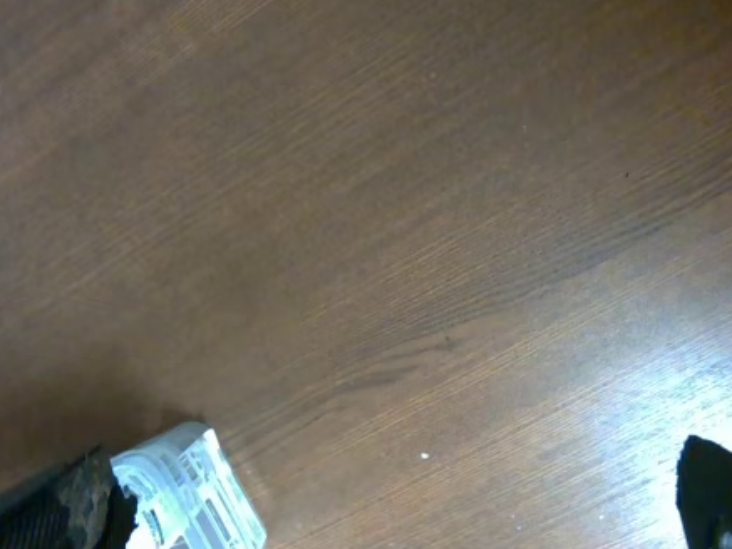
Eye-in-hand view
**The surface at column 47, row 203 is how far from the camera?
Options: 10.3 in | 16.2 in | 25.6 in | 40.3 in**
16.2 in

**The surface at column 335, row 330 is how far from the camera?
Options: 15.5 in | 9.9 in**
15.5 in

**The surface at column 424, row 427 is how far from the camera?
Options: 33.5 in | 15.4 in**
15.4 in

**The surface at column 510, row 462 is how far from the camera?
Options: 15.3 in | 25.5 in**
15.3 in

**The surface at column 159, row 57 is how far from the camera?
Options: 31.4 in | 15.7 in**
15.7 in

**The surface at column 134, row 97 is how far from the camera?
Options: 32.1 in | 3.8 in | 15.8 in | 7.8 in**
15.8 in

